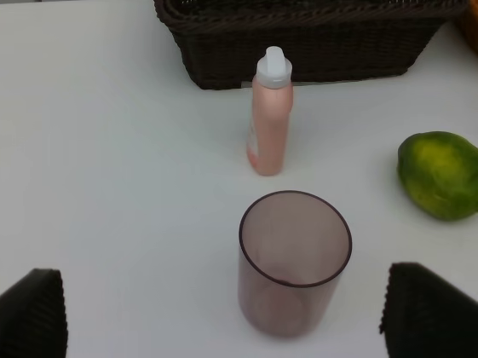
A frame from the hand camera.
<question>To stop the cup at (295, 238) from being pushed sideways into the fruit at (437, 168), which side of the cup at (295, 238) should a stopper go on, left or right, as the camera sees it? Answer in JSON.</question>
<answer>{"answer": "right"}</answer>
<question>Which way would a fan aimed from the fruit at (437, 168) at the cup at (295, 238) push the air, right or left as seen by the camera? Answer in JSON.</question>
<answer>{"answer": "left"}</answer>
